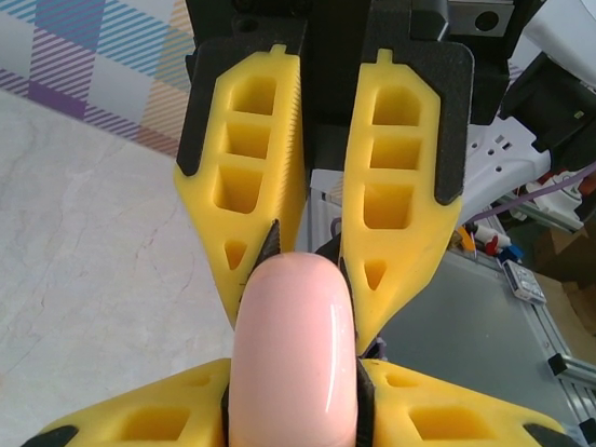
Operator: Depth ordering question: the pink charging case located at (293,328) in front of the spot at pixel (77,261) relative to the camera? Return a boolean.
Robot: true
Operator: Does the table located at (65,231) or the spot at pixel (156,41) sit farther from the camera?
Robot: spot at pixel (156,41)
Operator: How far into the scene is the spot at pixel (91,166), counting from the camera? Give it in centimetres. Digits only.
Robot: 56.6
Operator: Could you work out the distance between the pink charging case located at (293,328) and the table located at (65,231)? Give it in centimetres. Digits only.
Robot: 48.9
Operator: Need the closer of the spot at pixel (151,343) and the spot at pixel (317,334) to the camera.
Robot: spot at pixel (317,334)
Operator: Distance, the spot at pixel (551,56) to the spot at pixel (91,166)? Give it in centimetres. Digits only.
Robot: 53.2
Operator: Find the distance between the spot at pixel (551,56) and the camera. Give it in centimetres. Digits only.
Robot: 29.8
Operator: Estimate depth: the spot at pixel (382,338). Give it in centimetres. Digits only.
Robot: 59.0
